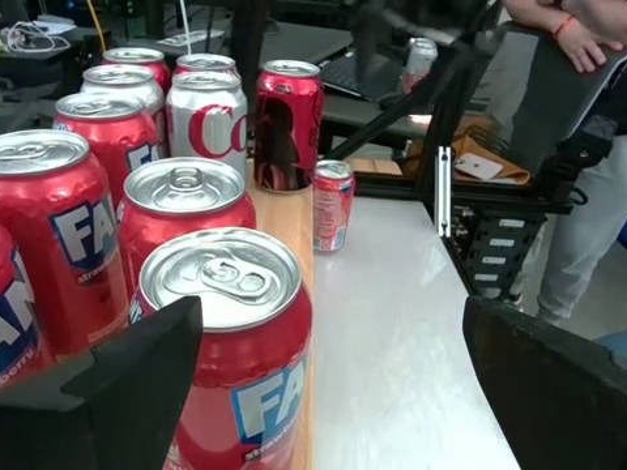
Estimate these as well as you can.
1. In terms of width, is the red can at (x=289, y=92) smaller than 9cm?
yes
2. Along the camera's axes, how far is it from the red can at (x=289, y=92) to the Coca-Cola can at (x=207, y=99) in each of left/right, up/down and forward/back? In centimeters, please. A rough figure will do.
left 6cm, then down 3cm, then back 6cm
